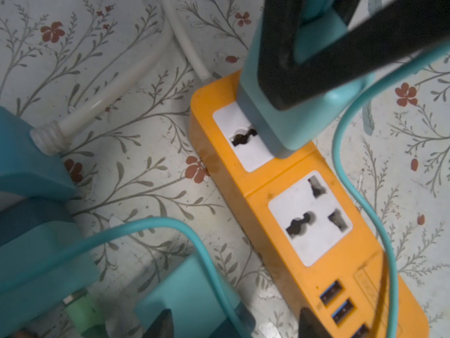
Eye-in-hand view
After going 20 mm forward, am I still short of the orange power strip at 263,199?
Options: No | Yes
Yes
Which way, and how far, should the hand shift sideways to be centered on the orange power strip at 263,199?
Right: 14 mm
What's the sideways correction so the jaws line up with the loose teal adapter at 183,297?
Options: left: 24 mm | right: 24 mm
left: 24 mm
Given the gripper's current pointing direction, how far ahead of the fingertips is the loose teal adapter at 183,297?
7 mm
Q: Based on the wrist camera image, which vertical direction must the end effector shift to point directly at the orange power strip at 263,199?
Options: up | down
up
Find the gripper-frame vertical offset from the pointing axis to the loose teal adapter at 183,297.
Up: 4 mm
